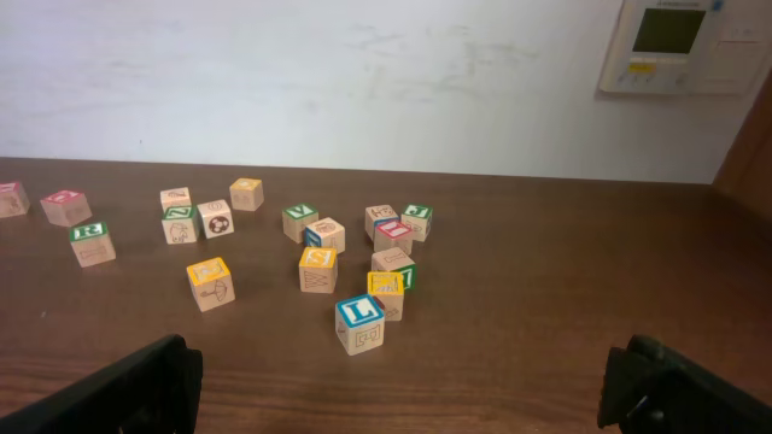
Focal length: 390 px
Is the yellow block located at <210, 270> on the left or right of the gripper as seen in the photo?
left
Report the distance the yellow block located at <210, 270> lies ahead of the fingertips along the gripper's heading.
around 0.217m
